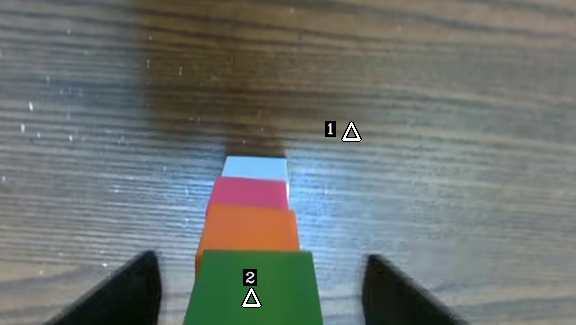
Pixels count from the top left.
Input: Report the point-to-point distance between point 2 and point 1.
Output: My estimate is 4.0in.
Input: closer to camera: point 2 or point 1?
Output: Point 2 is closer.
